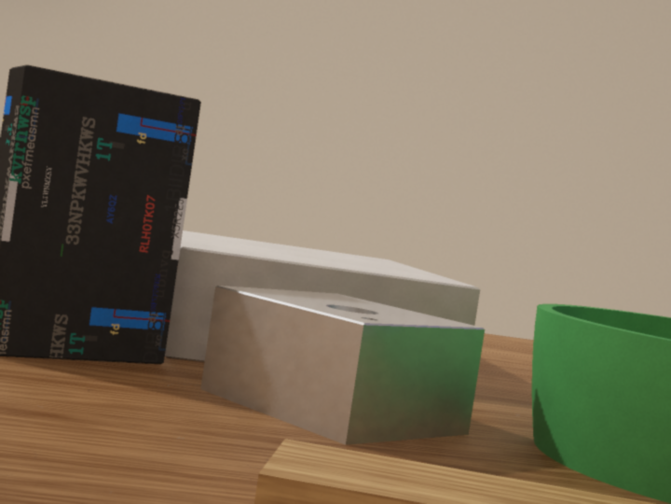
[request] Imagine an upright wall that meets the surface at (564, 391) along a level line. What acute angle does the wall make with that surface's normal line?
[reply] Roughly 82°
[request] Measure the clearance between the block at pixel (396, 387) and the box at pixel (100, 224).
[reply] Roughly 1.5 in
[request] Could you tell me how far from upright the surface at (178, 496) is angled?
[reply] Roughly 90°
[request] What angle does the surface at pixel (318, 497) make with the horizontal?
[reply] Roughly 90°
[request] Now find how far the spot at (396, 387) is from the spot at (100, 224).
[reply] Roughly 4.9 in
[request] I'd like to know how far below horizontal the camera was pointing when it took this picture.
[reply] Roughly 2°
